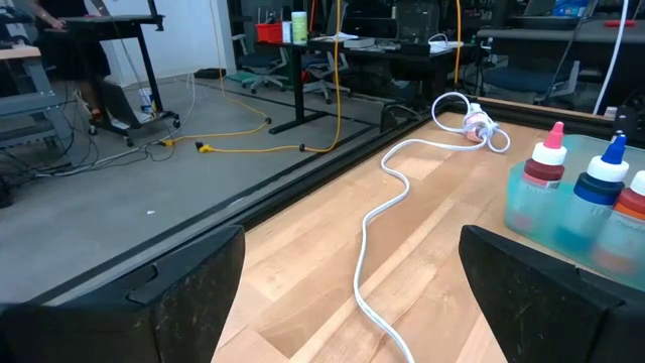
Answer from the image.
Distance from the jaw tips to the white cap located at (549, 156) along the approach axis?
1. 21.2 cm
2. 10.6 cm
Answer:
1.
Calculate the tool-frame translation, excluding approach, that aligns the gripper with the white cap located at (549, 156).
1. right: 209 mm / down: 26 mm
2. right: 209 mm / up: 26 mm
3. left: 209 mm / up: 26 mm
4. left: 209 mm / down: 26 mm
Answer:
1.
